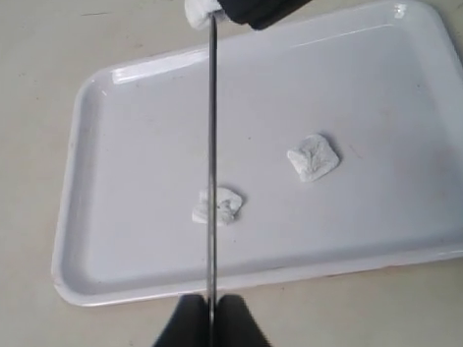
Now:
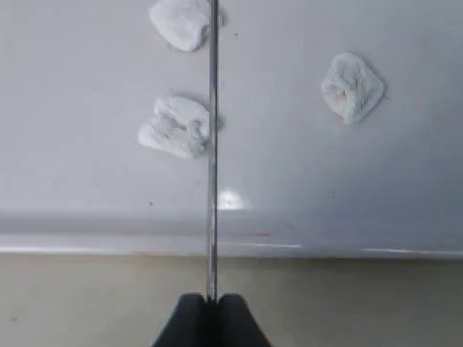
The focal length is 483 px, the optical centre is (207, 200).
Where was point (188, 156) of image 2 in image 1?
[222, 224]
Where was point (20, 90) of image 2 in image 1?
[120, 204]
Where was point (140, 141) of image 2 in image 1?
[192, 219]
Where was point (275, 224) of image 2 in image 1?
[286, 259]
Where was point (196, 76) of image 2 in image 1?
[225, 171]
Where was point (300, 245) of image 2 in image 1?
[302, 270]
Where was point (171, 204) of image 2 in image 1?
[216, 258]
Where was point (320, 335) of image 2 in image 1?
[325, 330]
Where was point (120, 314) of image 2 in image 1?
hidden
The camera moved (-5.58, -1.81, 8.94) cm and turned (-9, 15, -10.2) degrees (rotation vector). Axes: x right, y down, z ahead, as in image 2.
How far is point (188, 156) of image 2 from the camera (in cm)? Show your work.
Same point in image 1: (222, 224)
Lens distortion: small
Without the rotation = (222, 224) rotated by (9, -15, 10.2) degrees = (96, 138)
Disparity in x = 96 - 188 = -92 px
Pixels from centre = 96 - 207 = -111 px
Depth = (focal length * move right - pixels from centre * move ahead) / disparity = (483 * (-5.58) - (-111) * 8.94) / (-92) = (-2695.14 - (-992.34)) / (-92) = -1702.8 / (-92) = 18.5 cm
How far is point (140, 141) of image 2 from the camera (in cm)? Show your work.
Same point in image 1: (192, 219)
Lens distortion: small
Without the rotation = (192, 219) rotated by (9, -15, 10.2) degrees = (65, 127)
Disparity in x = 65 - 140 = -75 px
Pixels from centre = 65 - 207 = -142 px
Depth = (focal length * move right - pixels from centre * move ahead) / disparity = (483 * (-5.58) - (-142) * 8.94) / (-75) = (-2695.14 - (-1269.48)) / (-75) = -1425.66 / (-75) = 19.0 cm
